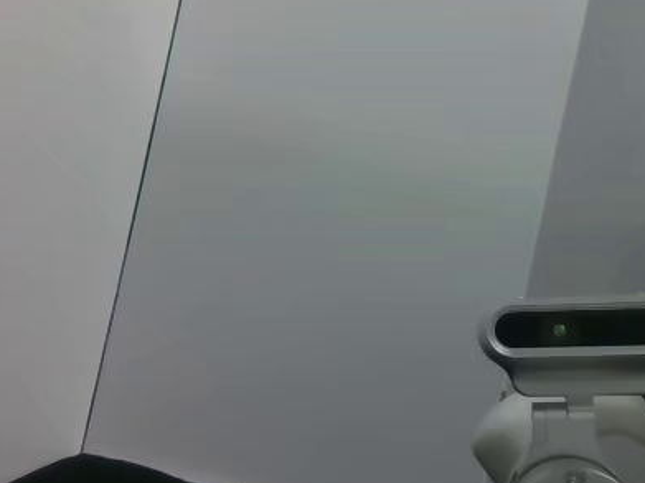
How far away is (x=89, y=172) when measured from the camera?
877 mm

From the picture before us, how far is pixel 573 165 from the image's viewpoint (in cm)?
120.3

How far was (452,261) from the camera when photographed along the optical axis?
0.911 meters

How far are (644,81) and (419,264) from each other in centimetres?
49.0

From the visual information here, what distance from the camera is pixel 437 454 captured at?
0.920m

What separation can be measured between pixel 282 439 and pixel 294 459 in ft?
0.068

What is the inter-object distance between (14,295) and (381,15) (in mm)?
404

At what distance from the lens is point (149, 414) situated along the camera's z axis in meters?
0.962

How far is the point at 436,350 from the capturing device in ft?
3.005

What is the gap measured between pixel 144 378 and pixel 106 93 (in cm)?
27.4

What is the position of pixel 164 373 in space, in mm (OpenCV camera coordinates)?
(-149, 124, 957)

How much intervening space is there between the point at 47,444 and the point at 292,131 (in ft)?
1.166

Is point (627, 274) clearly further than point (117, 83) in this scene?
Yes

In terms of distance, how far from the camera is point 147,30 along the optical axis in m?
0.915

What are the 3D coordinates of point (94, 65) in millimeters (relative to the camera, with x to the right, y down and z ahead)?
(-193, -150, 850)

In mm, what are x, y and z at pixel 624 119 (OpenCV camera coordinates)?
(370, -150, 1229)

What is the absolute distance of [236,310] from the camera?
3.092ft

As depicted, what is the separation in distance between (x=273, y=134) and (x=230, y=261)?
0.126 metres

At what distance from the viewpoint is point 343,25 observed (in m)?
0.916

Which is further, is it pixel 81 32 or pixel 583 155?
pixel 583 155

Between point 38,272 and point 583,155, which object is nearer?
point 38,272
